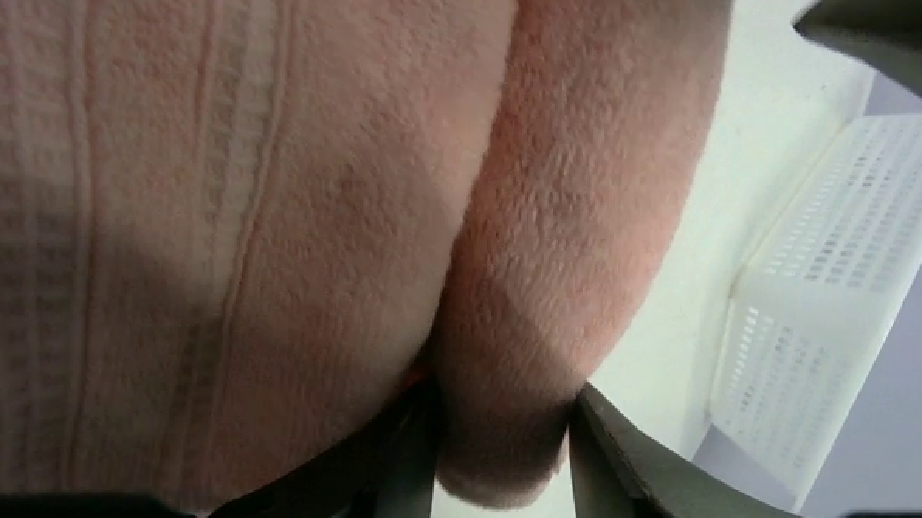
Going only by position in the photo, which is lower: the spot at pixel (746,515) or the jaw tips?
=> The spot at pixel (746,515).
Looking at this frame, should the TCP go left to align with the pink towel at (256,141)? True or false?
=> True.
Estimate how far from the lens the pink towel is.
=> About 0.084 m.
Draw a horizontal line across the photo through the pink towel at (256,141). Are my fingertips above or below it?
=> Below.
